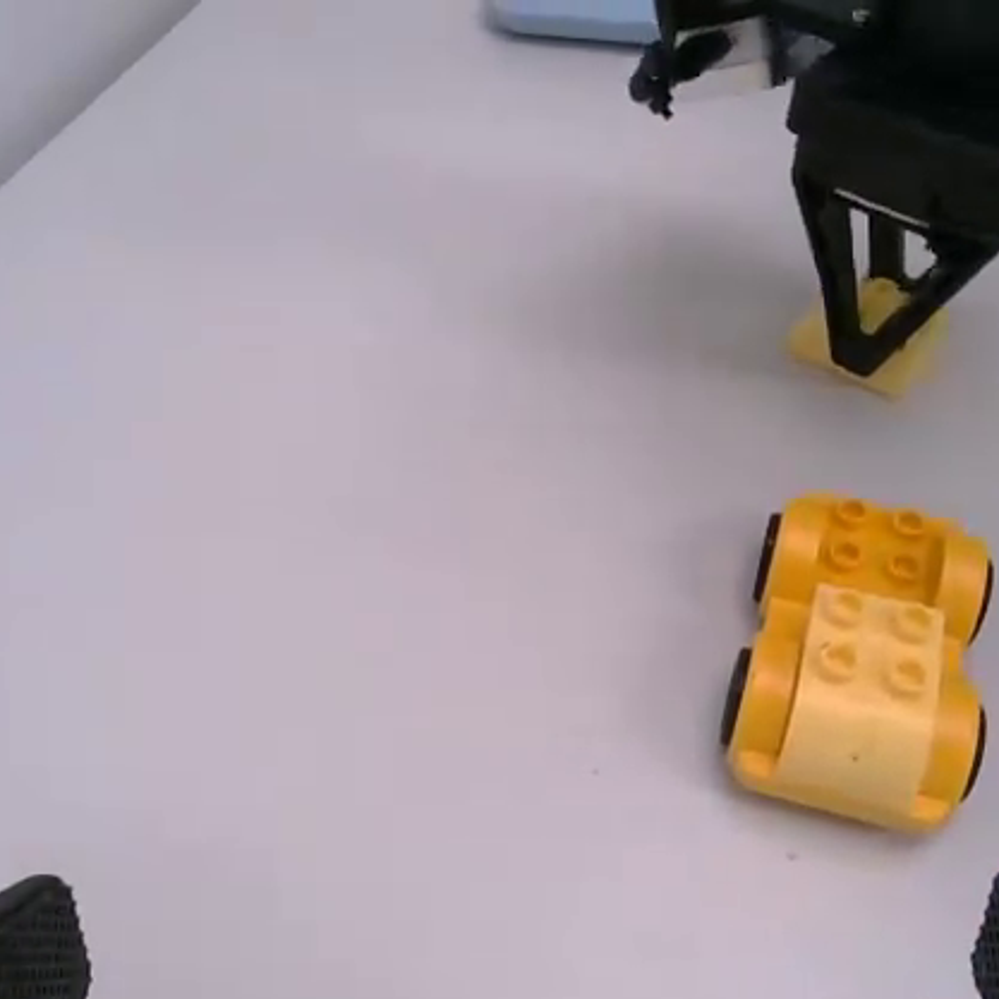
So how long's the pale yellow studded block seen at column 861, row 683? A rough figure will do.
About 5 cm

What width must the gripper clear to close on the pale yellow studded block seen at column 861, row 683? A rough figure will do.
About 3 cm

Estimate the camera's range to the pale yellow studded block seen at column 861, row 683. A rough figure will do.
About 22 cm

